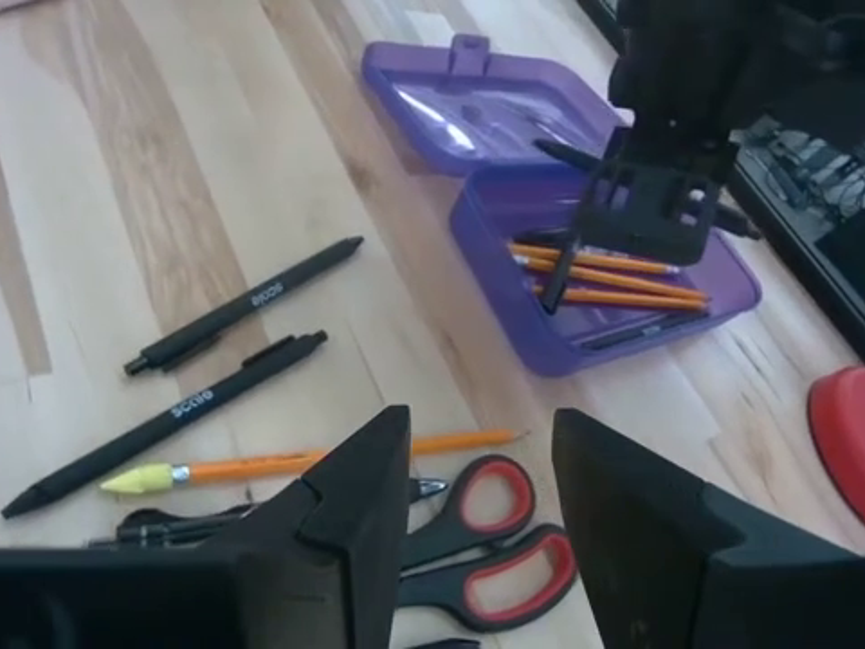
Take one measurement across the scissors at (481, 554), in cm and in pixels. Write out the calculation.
True span ≈ 6.5 cm
Endpoints: (436, 516), (548, 610)
Span in pixels = √((548 − 436)² + (610 − 516)²) = 146 px
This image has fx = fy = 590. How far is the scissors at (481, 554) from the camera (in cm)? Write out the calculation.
Depth = focal length × true span ÷ span in pixels = 590 × 6.5 ÷ 146 = 26.3 cm
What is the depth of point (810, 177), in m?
2.747
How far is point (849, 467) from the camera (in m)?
0.400
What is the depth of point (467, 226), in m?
0.356
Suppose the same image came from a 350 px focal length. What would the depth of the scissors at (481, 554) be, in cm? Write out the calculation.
Depth = focal length × true span ÷ span in pixels = 350 × 6.5 ÷ 146 = 15.6 cm
